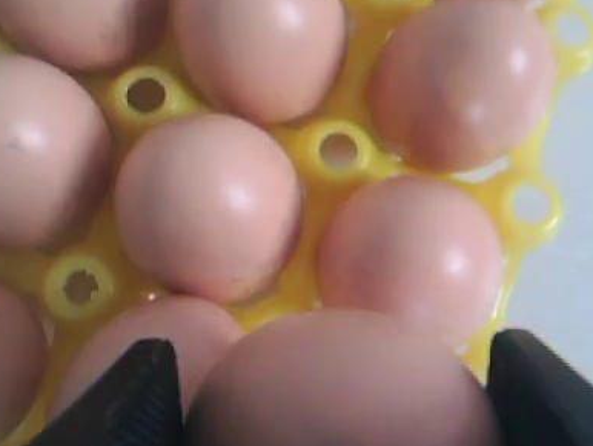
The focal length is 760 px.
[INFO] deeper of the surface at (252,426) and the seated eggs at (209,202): the seated eggs at (209,202)
